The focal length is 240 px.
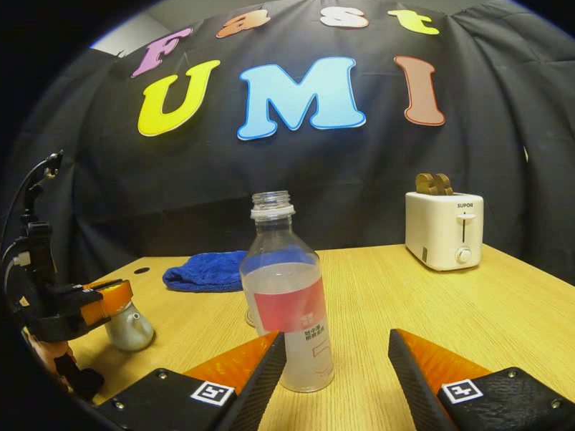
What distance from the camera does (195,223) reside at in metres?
0.653

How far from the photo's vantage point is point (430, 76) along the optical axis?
0.448 meters

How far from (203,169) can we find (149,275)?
1.194 ft

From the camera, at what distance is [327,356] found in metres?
0.131

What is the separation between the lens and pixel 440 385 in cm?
5.1

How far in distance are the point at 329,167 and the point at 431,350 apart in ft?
1.723

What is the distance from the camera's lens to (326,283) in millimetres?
370

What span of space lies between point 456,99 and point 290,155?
0.515m

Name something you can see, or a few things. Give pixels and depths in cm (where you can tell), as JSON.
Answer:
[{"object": "white toaster", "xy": [444, 230], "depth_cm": 28.7}, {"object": "wooden table", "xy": [449, 317], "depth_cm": 18.4}, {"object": "uncapped water bottle", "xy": [288, 296]}, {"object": "pale teapot", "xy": [129, 329]}]

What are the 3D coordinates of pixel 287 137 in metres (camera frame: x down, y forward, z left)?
(-0.234, 0.570, 0.008)

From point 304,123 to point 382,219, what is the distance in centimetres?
35.2

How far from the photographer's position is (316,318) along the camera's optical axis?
0.122 meters

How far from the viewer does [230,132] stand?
599 millimetres

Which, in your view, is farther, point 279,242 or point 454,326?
point 454,326

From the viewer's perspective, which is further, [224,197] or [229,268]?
[224,197]

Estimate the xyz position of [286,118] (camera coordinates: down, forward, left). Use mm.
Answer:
(-297, 567, 16)

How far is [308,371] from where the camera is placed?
0.122 meters

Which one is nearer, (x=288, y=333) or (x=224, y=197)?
(x=288, y=333)
